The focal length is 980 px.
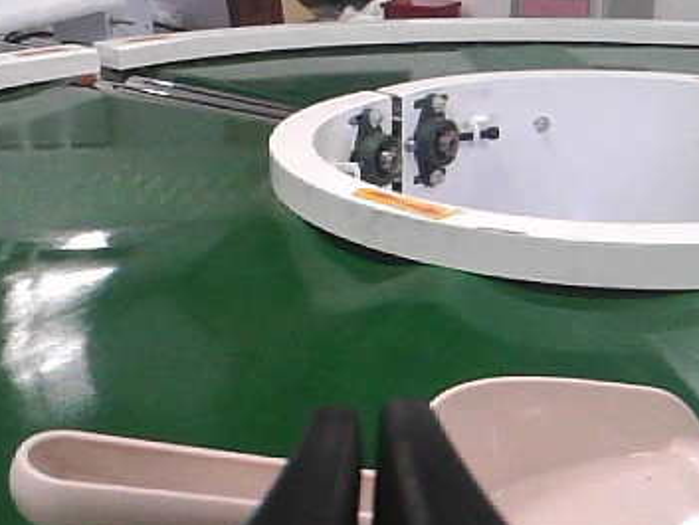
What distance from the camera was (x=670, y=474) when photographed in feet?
1.406

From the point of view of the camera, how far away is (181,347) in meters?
0.556

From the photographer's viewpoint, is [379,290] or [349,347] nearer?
[349,347]

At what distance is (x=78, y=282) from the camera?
25.38 inches

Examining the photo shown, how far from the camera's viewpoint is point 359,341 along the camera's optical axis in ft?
1.848

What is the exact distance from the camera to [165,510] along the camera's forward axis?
283mm

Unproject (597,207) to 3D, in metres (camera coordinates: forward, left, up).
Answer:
(1.166, -0.296, 0.067)

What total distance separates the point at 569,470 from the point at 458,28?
1.349 m

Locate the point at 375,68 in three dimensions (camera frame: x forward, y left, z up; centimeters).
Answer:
(143.3, -3.7, 28.7)

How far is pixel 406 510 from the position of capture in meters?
0.097

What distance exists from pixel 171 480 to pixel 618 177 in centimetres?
94.8

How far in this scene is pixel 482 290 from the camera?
629 millimetres

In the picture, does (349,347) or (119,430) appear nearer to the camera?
(119,430)

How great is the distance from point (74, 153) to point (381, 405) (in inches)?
22.64

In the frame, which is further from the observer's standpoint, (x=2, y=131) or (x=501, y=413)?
(x=2, y=131)

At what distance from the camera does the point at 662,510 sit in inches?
15.92

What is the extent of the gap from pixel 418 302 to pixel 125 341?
0.179 meters

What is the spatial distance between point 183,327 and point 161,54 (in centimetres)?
92.7

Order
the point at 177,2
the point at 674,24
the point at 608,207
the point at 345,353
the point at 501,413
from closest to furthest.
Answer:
the point at 501,413 → the point at 345,353 → the point at 608,207 → the point at 674,24 → the point at 177,2

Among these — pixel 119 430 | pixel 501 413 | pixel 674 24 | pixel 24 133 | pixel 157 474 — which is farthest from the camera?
pixel 674 24

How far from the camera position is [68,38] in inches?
71.41

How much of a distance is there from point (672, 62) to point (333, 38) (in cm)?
54.0

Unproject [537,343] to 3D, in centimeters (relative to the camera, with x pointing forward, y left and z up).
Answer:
(55.8, -10.7, -4.6)
